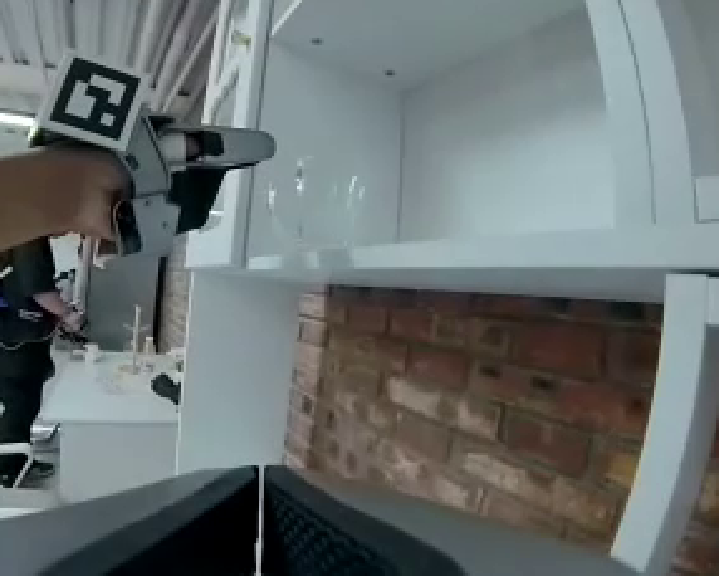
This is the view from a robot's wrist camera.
Seen from the camera, of the point at (320,383) and the point at (111,461) the further one is the point at (111,461).
In this photo, of the point at (491,217) and the point at (456,408), the one closer to the camera is the point at (491,217).
From the viewpoint of this photo, the point at (581,169) is 0.386 metres away.
Of the point at (272,106) and the point at (94,386), the more distant from the viewpoint is the point at (94,386).
